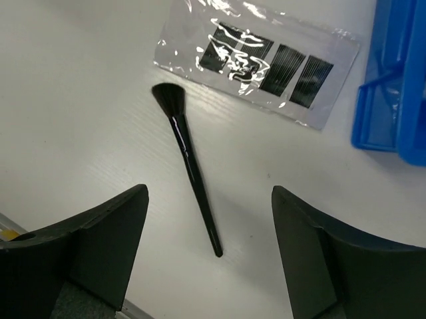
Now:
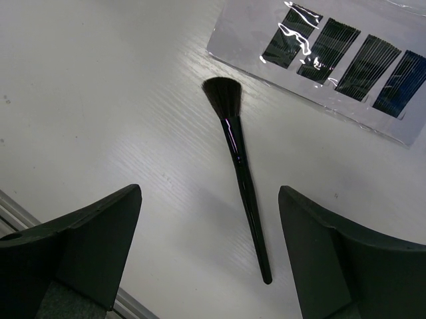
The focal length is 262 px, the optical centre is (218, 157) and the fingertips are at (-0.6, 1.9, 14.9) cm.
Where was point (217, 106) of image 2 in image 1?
[164, 106]
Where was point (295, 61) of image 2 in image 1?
[225, 67]
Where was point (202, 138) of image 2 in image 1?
[155, 135]
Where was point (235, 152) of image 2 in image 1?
[183, 144]
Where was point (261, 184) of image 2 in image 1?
[206, 170]
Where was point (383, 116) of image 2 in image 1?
[298, 108]
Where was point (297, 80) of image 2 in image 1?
[228, 82]
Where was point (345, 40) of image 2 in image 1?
[262, 49]
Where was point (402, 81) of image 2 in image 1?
[309, 79]
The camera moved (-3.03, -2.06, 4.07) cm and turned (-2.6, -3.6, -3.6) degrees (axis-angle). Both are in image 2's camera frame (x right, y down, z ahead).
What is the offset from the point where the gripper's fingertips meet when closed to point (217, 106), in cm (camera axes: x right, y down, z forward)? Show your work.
Match in image 1: (164, 106)
Lens distortion: small
Corrected for the turn = (164, 106) rotated by (2.6, 3.6, 3.6) degrees = (184, 91)
Disparity in x = 184 - 217 = -33 px
Pixels from centre = 184 - 218 = -34 px
Depth = (focal length * move right - pixels from centre * move ahead) / disparity = (262 * (-3.03) - (-34) * 4.07) / (-33) = (-793.86 - (-138.38)) / (-33) = -655.48 / (-33) = 19.9 cm
Right of the camera = (x - centre x) * depth / focal length = (217 - 218) * 19.9 / 262 = -0.1 cm
Down from the camera = (y - centre y) * depth / focal length = (106 - 157) * 19.9 / 262 = -3.9 cm
From the fingertips = (right, down, depth) - fingertips = (-0.1, -3.9, 19.9) - (-0.6, 1.9, 14.9) = (0.5, -5.8, 5.0) cm
Between the fingers? no
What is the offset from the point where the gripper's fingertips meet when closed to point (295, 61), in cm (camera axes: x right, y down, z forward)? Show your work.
Match in image 1: (225, 67)
Lens distortion: small
Corrected for the turn = (225, 67) rotated by (2.6, 3.6, 3.6) degrees = (248, 54)
Disparity in x = 248 - 295 = -47 px
Pixels from centre = 248 - 218 = 30 px
Depth = (focal length * move right - pixels from centre * move ahead) / disparity = (262 * (-3.03) - 30 * 4.07) / (-47) = (-793.86 - 122.1) / (-47) = -915.96 / (-47) = 19.5 cm
Right of the camera = (x - centre x) * depth / focal length = (295 - 218) * 19.5 / 262 = 5.7 cm
Down from the camera = (y - centre y) * depth / focal length = (61 - 157) * 19.5 / 262 = -7.1 cm
From the fingertips = (right, down, depth) - fingertips = (5.7, -7.1, 19.5) - (-0.6, 1.9, 14.9) = (6.3, -9.0, 4.6) cm
Between the fingers? no
